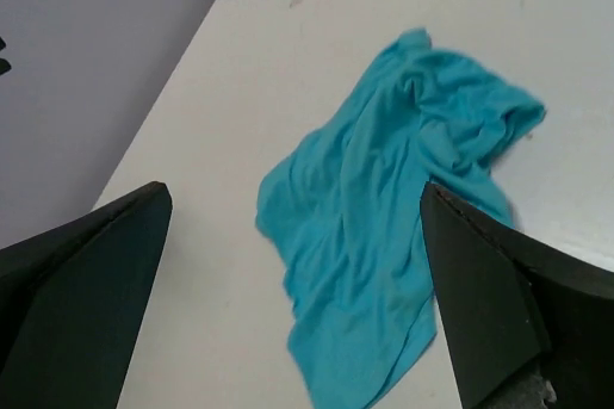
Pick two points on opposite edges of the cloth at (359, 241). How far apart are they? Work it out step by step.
True span ≈ 33.1 cm
Edges: (288, 343), (482, 68)
Span in pixels = √((482 − 288)² + (343 − 68)²) = 337 px
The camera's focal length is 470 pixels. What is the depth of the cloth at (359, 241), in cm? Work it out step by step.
Distance from the camera = focal length × true span ÷ span in pixels = 470 × 33.1 ÷ 337 = 46.2 cm
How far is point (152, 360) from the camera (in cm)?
57.7
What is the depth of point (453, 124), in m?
0.434
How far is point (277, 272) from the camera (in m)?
0.520
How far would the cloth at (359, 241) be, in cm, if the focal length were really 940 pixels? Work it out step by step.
Distance from the camera = focal length × true span ÷ span in pixels = 940 × 33.1 ÷ 337 = 92.3 cm
